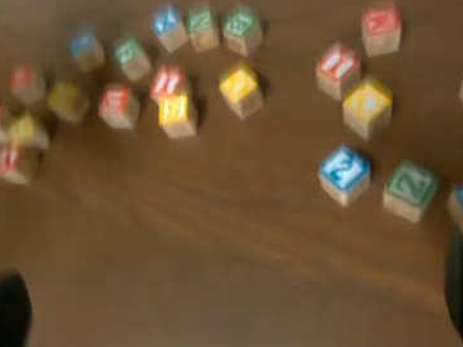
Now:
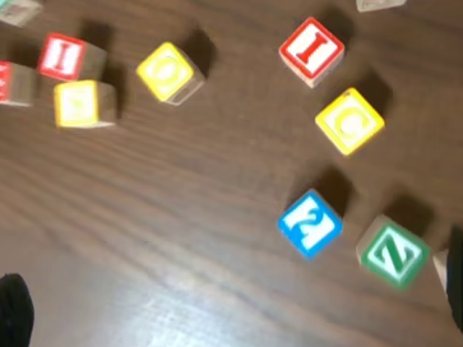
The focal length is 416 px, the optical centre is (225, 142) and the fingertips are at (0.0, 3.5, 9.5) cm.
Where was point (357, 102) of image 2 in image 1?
[372, 90]
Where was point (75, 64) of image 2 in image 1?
[175, 88]
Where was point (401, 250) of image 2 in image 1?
[415, 182]
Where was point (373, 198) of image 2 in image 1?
[390, 163]
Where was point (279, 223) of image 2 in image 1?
[320, 172]
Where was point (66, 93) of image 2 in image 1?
[167, 102]
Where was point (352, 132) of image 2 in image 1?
[369, 108]
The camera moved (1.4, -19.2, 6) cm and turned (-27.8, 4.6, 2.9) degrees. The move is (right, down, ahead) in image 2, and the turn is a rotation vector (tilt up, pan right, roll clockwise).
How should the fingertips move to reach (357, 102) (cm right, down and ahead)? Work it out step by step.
Same point in image 1: (372, 90)
Lens distortion: small
Without the rotation = (372, 90) rotated by (27.8, -4.6, -2.9) degrees = (352, -152)
Disparity in y = -152 − 102 = -254 px
Pixels from centre = -152 − 142 = -294 px
Depth = (focal length × move down − pixels from centre × move ahead) ÷ disparity = (416 × (-19.2) − (-294) × 6) ÷ (-254) = (-7987.2 − (-1764)) ÷ (-254) = -6223.2 ÷ (-254) = 24.5 cm
Right of the camera = (x − centre x) × depth ÷ focal length = (357 − 225) × 24.5 ÷ 416 = 7.8 cm
Down from the camera = (y − centre y) × depth ÷ focal length = (102 − 142) × 24.5 ÷ 416 = -2.4 cm
Offset = (right, down, depth) − fingertips = (7.8, -2.4, 24.5) − (0.0, 3.5, 9.5) = (7.8, -5.9, 15.0) cm
Between the fingers? no
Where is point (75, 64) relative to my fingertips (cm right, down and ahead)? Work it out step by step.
Same point in image 1: (175, 88)
Lens distortion: small
Without the rotation = (175, 88) rotated by (27.8, -4.6, -2.9) degrees = (116, -150)
Disparity in y = -150 − 64 = -214 px
Pixels from centre = -150 − 142 = -292 px
Depth = (focal length × move down − pixels from centre × move ahead) ÷ disparity = (416 × (-19.2) − (-292) × 6) ÷ (-214) = (-7987.2 − (-1752)) ÷ (-214) = -6235.2 ÷ (-214) = 29.1 cm
Right of the camera = (x − centre x) × depth ÷ focal length = (75 − 225) × 29.1 ÷ 416 = -10.5 cm
Down from the camera = (y − centre y) × depth ÷ focal length = (64 − 142) × 29.1 ÷ 416 = -5.5 cm
Offset = (right, down, depth) − fingertips = (-10.5, -5.5, 29.1) − (0.0, 3.5, 9.5) = (-10.5, -9.0, 19.6) cm
Between the fingers? no
